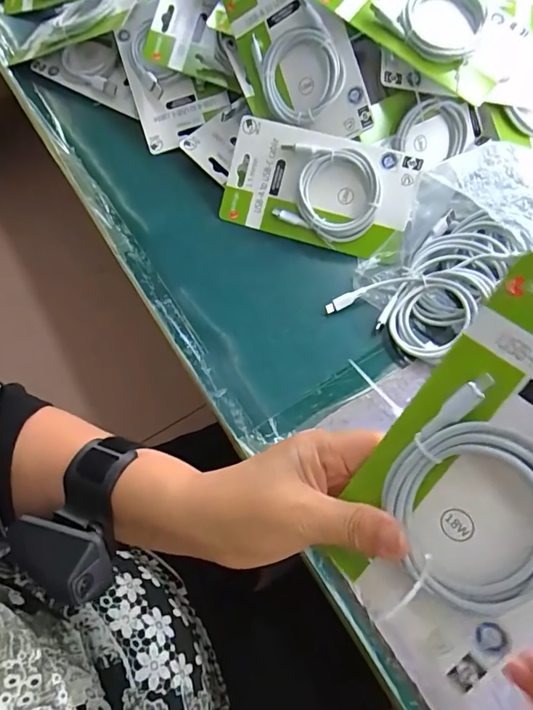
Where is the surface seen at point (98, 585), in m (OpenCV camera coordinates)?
(-0.089, 0.122, 0.255)

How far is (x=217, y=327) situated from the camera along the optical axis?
0.433 meters

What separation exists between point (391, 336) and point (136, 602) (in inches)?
11.73

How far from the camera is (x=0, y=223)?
1.619 meters

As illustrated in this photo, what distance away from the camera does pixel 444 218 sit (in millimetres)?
461

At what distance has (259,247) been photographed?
18.82 inches

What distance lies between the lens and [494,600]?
205 millimetres

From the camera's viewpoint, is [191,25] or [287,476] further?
[191,25]

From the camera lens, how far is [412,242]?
455 millimetres

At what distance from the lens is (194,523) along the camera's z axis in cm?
24.8

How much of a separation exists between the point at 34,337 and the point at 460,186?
1.778 meters

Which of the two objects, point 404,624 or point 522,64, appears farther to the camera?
point 522,64

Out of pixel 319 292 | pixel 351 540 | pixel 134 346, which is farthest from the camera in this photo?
pixel 134 346

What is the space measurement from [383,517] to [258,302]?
0.860 feet

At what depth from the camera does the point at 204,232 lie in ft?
1.582

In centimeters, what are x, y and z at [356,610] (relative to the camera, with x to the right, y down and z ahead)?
(6.0, 17.1, 32.3)

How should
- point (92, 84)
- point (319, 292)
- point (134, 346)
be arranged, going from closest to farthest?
point (319, 292) → point (92, 84) → point (134, 346)

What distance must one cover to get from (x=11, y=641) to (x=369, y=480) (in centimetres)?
17.9

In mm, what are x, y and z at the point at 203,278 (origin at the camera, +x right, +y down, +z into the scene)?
(-60, -73, 461)

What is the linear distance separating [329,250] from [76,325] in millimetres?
1595

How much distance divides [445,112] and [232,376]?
333 mm

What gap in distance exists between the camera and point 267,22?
17.83 inches

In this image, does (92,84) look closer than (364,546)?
No
